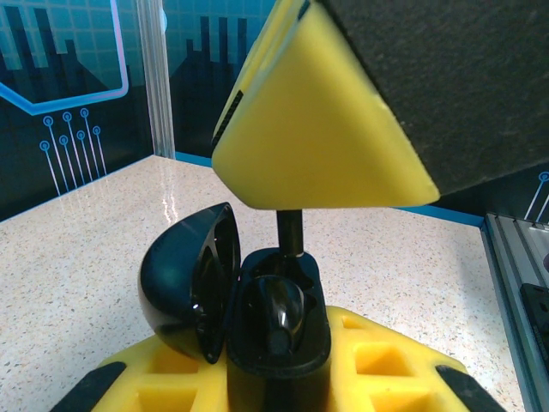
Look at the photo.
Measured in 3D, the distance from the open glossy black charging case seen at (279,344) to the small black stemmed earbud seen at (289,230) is 2.9 cm.
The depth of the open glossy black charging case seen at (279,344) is 5.7 cm.
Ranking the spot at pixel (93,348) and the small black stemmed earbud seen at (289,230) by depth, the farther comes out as the spot at pixel (93,348).
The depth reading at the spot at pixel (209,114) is 77.1 cm.
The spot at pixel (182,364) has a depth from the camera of 6.4 cm.
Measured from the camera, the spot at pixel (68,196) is 59.9 cm away.
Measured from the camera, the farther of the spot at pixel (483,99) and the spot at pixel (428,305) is the spot at pixel (428,305).
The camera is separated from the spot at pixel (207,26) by 68.1 cm.
